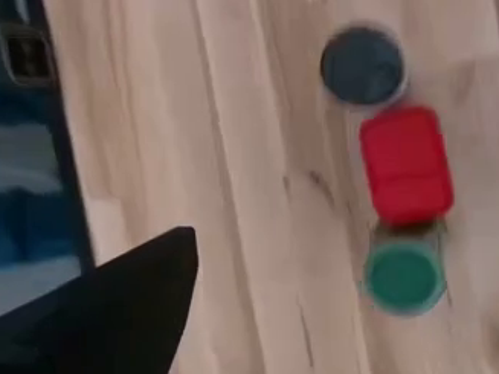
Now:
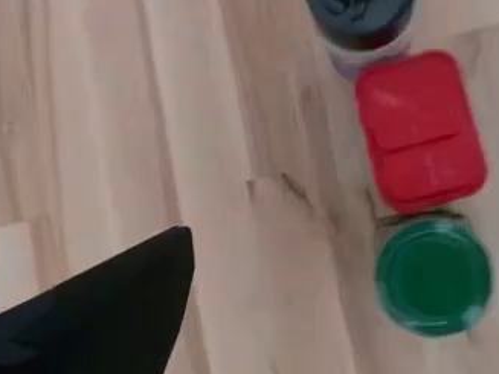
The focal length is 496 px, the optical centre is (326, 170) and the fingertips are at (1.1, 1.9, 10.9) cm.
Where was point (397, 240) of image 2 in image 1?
[379, 251]
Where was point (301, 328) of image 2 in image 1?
[322, 286]
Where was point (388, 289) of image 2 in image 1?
[372, 282]
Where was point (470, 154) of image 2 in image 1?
[441, 187]
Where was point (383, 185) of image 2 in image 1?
[376, 202]
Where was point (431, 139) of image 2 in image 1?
[412, 175]
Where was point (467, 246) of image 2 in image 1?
[431, 255]
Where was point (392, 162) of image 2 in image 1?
[383, 188]
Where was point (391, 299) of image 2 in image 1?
[374, 289]
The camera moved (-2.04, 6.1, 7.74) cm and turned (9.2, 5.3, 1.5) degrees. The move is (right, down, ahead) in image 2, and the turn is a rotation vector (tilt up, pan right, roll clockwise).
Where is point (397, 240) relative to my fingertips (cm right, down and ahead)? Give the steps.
Match in image 1: (379, 251)
Lens distortion: small
With the camera's turn undone = (379, 251) rotated by (-9.2, -5.3, -1.5) degrees = (337, 334)
Parallax in y = 334 - 240 = 94 px
Pixels from centre = 334 - 170 = 164 px
Depth = (focal length * move down - pixels from centre * move ahead) / parallax = (496 * 6.1 - 164 * 7.74) / 94 = (3025.6 - 1269.36) / 94 = 1756.24 / 94 = 18.7 cm
Right of the camera = (x - centre x) * depth / focal length = (397 - 326) * 18.7 / 496 = 2.7 cm
Down from the camera = (y - centre y) * depth / focal length = (240 - 170) * 18.7 / 496 = 2.6 cm
Offset = (right, down, depth) - fingertips = (2.7, 2.6, 18.7) - (1.1, 1.9, 10.9) = (1.6, 0.7, 7.8) cm
Between the fingers? no
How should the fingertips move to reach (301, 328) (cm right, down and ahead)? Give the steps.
Match in image 1: (322, 286)
Lens distortion: small
With the camera's turn undone = (322, 286) rotated by (-9.2, -5.3, -1.5) degrees = (279, 376)
Parallax in y = 376 - 328 = 48 px
Pixels from centre = 376 - 170 = 206 px
Depth = (focal length * move down - pixels from centre * move ahead) / parallax = (496 * 6.1 - 206 * 7.74) / 48 = (3025.6 - 1594.44) / 48 = 1431.16 / 48 = 29.8 cm
Right of the camera = (x - centre x) * depth / focal length = (301 - 326) * 29.8 / 496 = -1.5 cm
Down from the camera = (y - centre y) * depth / focal length = (328 - 170) * 29.8 / 496 = 9.5 cm
Offset = (right, down, depth) - fingertips = (-1.5, 9.5, 29.8) - (1.1, 1.9, 10.9) = (-2.6, 7.6, 18.9) cm
Between the fingers? no
